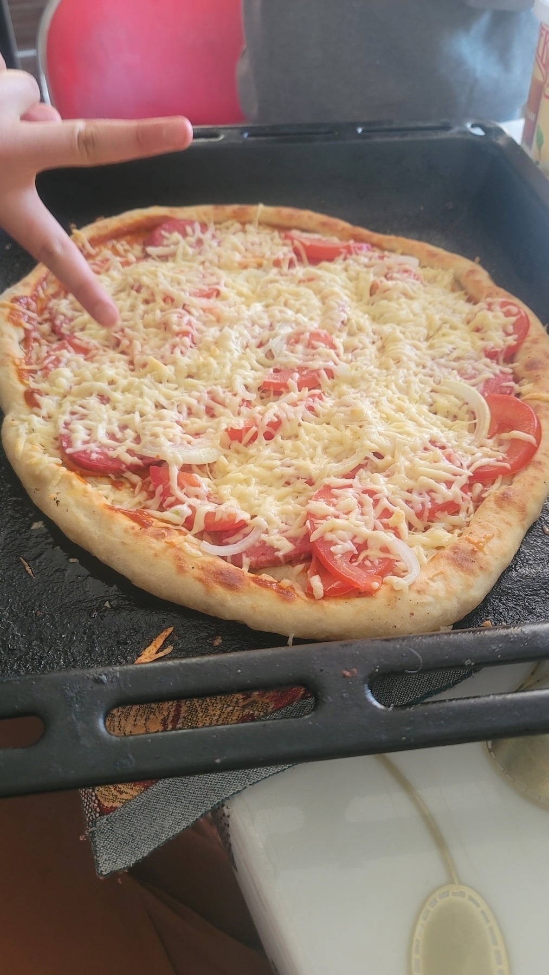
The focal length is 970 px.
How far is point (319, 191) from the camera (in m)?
0.732
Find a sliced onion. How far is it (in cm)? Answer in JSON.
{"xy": [474, 404], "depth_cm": 54.5}
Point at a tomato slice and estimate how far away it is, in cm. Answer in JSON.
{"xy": [347, 560], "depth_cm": 46.1}
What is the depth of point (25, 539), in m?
0.490
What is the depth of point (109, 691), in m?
0.370
